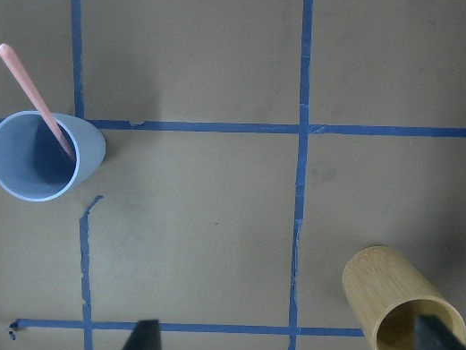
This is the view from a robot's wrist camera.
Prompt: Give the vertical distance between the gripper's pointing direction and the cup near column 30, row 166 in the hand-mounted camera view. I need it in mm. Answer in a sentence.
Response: Offset is 39 millimeters up.

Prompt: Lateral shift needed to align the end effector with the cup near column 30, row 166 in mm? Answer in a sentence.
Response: It's 231 millimeters to the left.

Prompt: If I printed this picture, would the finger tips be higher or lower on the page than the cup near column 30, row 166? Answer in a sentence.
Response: The finger tips are lower in the picture.

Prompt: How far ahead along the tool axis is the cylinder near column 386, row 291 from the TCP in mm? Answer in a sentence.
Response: It's 208 millimeters.

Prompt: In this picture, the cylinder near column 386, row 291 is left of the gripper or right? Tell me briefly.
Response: Right.

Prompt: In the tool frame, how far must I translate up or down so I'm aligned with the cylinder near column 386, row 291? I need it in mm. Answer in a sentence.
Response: You'd move 70 millimeters down.

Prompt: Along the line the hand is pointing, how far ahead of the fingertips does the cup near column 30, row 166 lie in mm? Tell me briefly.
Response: Something like 251 millimeters.

